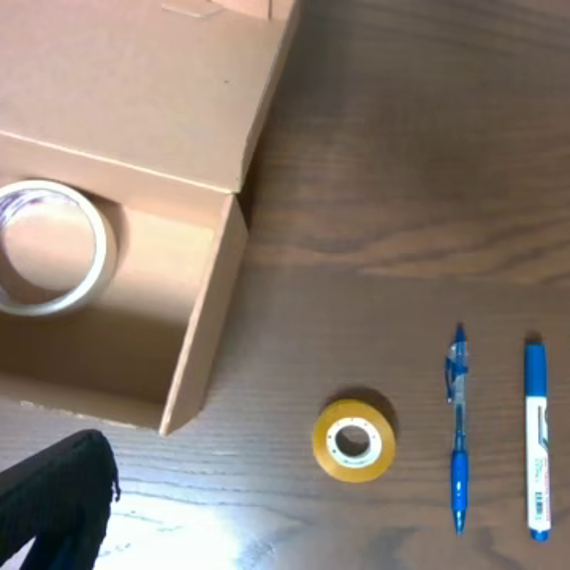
measured fingertip distance to the white roll seen at (24, 195): 35 cm
the box seen at (102, 95) lateral displacement from the fingertips: left: 15 cm
the pen seen at (456, 369) L/R of the jaws: right
forward reach from the gripper tips to the pen seen at (456, 369): 25 cm
the box seen at (102, 95) forward offset from the gripper tips along the gripper's axis: 23 cm
Gripper-view vertical move to the box seen at (102, 95): up
